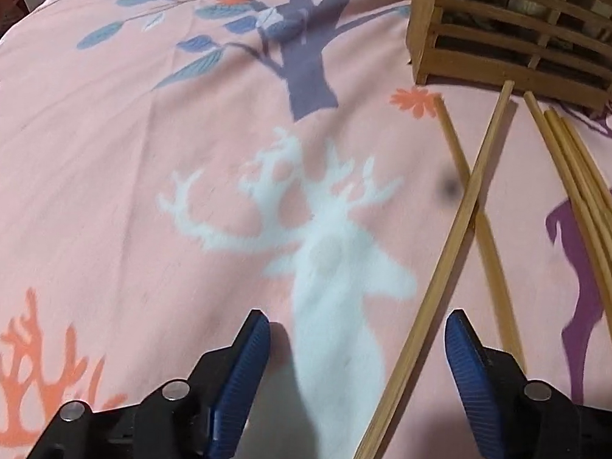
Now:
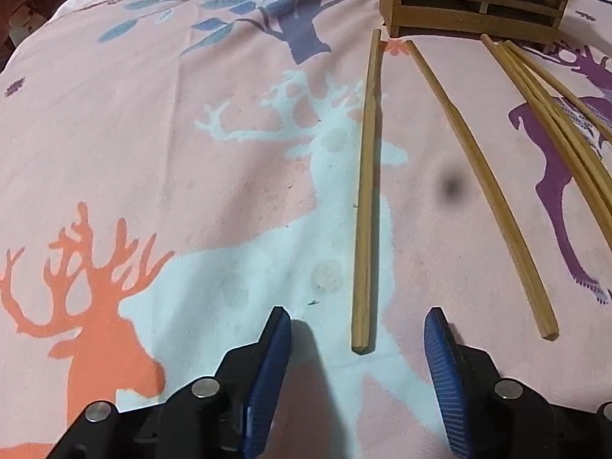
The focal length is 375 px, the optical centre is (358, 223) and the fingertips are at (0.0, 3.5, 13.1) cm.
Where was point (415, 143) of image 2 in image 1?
[428, 263]
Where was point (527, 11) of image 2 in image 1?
[582, 72]
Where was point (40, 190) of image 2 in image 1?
out of view
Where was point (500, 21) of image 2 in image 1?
[550, 80]
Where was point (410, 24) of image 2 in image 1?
[441, 72]
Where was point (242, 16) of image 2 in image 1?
[237, 38]
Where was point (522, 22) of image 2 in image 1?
[575, 83]
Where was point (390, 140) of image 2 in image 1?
[398, 257]
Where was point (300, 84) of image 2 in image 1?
[292, 162]
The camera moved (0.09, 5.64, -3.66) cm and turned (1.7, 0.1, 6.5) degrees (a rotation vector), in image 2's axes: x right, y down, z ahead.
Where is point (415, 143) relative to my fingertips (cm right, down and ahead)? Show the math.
Same point in image 1: (428, 263)
Lens distortion: small
With the camera's turn undone = (428, 263) rotated by (-1.7, -0.1, -6.5) degrees = (432, 266)
Shift in y = 266 - 143 = 123 px
Pixels from centre = 266 - 223 = 43 px
Depth = (focal length × move down - pixels from centre × move ahead) / shift = (375 × 5.64 - 43 × (-3.66)) / 123 = (2115 - (-157.38)) / 123 = 2272.38 / 123 = 18.5 cm
Right of the camera ≈ 2.9 cm
Down from the camera ≈ -4.1 cm
Offset = (right, down, depth) - fingertips = (2.9, -4.1, 18.5) - (0.0, 3.5, 13.1) = (2.9, -7.6, 5.4) cm
Is that point where the fingertips would close? no
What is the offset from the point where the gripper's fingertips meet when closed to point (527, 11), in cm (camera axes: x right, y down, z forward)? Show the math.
Same point in image 1: (582, 72)
Lens distortion: too large to triangulate
Estimated depth ≈ 23.9 cm
Right of the camera ≈ 13.3 cm
Down from the camera ≈ -16.7 cm
Offset = (right, down, depth) - fingertips = (13.3, -16.7, 23.9) - (0.0, 3.5, 13.1) = (13.3, -20.2, 10.8) cm
Is that point where the fingertips would close? no
